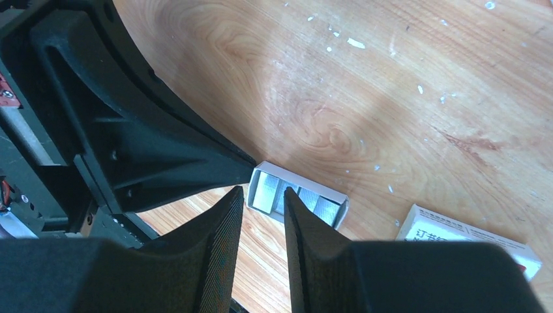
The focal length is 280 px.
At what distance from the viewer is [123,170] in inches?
5.58

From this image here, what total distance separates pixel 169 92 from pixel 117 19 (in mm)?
39

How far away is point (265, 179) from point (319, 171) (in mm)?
33

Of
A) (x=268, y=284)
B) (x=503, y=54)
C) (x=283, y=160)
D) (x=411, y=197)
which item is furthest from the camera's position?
(x=268, y=284)

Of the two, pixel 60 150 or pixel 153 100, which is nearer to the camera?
pixel 60 150

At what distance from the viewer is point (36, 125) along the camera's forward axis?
9.5 centimetres

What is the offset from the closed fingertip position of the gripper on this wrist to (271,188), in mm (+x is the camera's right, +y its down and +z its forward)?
(4, 1, 22)

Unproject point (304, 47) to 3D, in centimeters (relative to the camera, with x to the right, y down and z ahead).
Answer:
(1.6, -5.7, 14.8)

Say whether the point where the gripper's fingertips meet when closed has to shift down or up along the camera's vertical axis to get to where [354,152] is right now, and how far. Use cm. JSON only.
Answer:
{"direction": "up", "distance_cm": 2.1}

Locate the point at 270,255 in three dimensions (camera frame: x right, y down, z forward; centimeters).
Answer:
(-0.2, 7.3, 20.4)

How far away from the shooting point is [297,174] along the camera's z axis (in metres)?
0.174

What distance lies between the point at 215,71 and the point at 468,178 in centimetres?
15.1

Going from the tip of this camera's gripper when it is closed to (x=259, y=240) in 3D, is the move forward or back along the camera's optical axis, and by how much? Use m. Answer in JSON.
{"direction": "forward", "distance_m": 0.054}

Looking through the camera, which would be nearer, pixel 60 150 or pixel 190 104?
pixel 60 150

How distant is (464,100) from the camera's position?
128 millimetres

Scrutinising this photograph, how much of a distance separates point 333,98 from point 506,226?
10.7 centimetres

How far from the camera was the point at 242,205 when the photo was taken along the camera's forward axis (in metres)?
0.141

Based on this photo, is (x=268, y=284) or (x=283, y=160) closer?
(x=283, y=160)

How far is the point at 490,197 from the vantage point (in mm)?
137

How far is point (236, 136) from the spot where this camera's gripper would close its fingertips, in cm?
4.9

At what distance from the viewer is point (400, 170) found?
14.9 cm

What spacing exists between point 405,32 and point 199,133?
0.366ft

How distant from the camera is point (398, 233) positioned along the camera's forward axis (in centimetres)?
16.1

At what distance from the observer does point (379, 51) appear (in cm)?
13.5

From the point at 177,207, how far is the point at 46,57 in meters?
0.155

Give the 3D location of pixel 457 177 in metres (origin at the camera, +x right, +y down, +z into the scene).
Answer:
(0.092, 0.011, 0.139)

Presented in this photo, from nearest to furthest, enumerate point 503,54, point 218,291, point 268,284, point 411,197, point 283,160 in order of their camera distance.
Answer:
point 218,291 < point 503,54 < point 411,197 < point 283,160 < point 268,284
